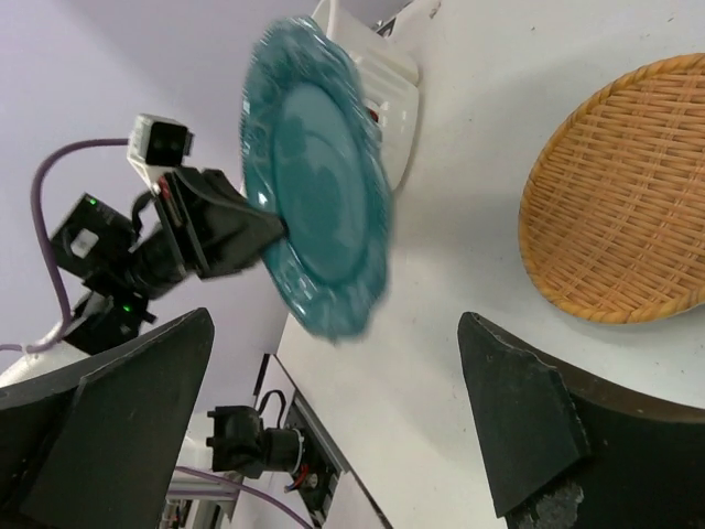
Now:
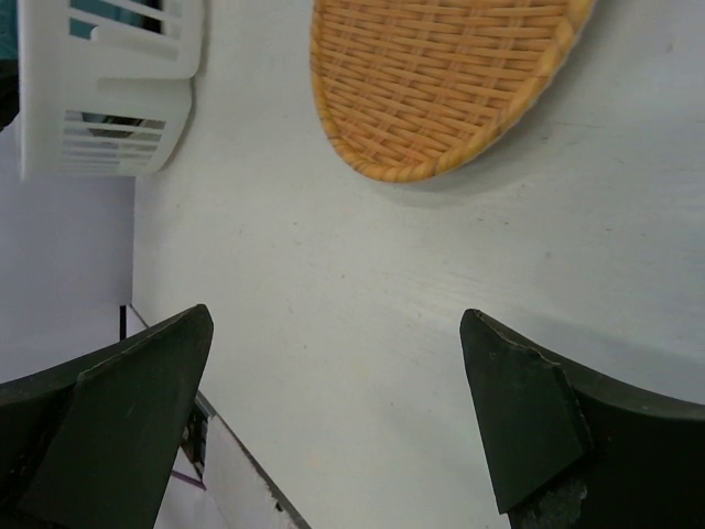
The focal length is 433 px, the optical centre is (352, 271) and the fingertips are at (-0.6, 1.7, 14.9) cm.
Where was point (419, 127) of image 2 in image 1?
[612, 283]
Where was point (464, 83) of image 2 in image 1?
[657, 261]
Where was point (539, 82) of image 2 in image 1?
out of view
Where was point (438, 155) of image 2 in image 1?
[631, 310]
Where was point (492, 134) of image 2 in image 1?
[683, 305]
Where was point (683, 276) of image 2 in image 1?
out of view
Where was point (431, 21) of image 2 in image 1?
[631, 209]
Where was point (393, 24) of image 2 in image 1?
[597, 203]
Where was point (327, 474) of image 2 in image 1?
out of view
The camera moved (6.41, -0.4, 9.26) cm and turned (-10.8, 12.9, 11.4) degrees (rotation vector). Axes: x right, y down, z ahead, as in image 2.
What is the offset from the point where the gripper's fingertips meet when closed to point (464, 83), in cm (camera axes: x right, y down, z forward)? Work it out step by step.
Same point in image 1: (657, 261)
Lens distortion: too large to triangulate
Estimated depth ≈ 19.0 cm
Right of the camera = (x - centre x) * depth / focal length = (464 - 352) * 19.0 / 433 = 4.9 cm
Down from the camera = (y - centre y) * depth / focal length = (83 - 271) * 19.0 / 433 = -8.2 cm
Offset = (right, down, depth) - fingertips = (4.9, -8.2, 19.0) - (-0.6, 1.7, 14.9) = (5.5, -9.9, 4.1) cm
Between the fingers? no
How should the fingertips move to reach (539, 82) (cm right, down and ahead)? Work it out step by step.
Same point in image 1: out of view, so can't triangulate
Estimated depth ≈ 15.4 cm
Right of the camera = (x - centre x) * depth / focal length = (539 - 352) * 15.4 / 433 = 6.7 cm
Down from the camera = (y - centre y) * depth / focal length = (82 - 271) * 15.4 / 433 = -6.7 cm
Offset = (right, down, depth) - fingertips = (6.7, -6.7, 15.4) - (-0.6, 1.7, 14.9) = (7.3, -8.4, 0.5) cm
Between the fingers? no
